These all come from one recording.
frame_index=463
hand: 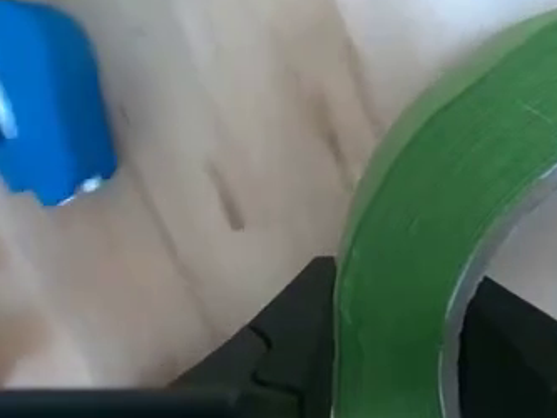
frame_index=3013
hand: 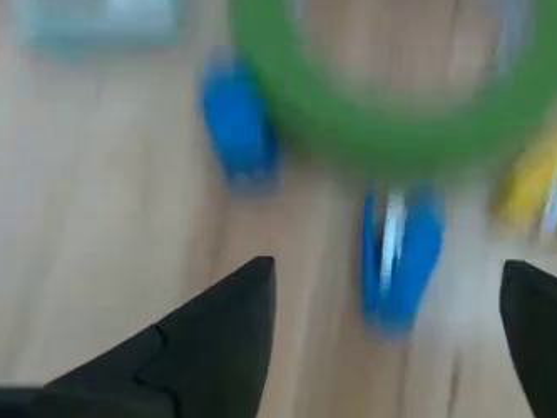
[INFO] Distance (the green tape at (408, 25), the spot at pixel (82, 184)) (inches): 5
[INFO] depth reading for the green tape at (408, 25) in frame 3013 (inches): 8
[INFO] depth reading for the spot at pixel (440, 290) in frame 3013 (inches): 7
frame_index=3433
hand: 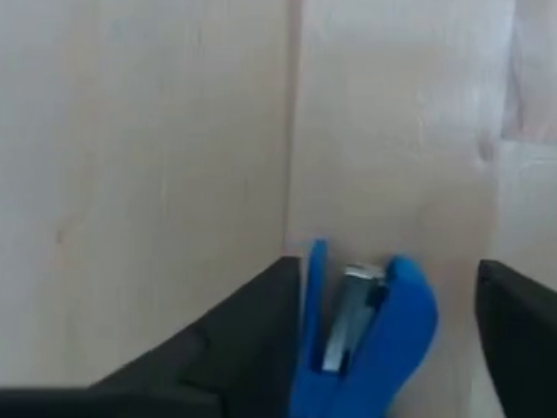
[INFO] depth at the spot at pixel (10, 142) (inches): 5
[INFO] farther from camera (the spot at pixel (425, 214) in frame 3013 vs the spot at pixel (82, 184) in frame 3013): spot at pixel (82, 184) in frame 3013
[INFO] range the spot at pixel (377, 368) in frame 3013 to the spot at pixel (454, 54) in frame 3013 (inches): 5
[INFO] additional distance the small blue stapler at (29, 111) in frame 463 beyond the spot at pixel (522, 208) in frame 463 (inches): 1
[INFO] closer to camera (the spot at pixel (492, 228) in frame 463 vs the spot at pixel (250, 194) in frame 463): spot at pixel (492, 228) in frame 463
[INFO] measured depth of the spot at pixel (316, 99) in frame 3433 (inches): 4
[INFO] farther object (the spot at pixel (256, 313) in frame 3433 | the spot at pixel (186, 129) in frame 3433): spot at pixel (186, 129) in frame 3433
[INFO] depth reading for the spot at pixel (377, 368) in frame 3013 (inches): 7
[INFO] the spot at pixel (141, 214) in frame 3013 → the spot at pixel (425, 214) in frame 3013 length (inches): 4
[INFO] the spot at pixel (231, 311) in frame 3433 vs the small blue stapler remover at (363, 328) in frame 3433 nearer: spot at pixel (231, 311) in frame 3433
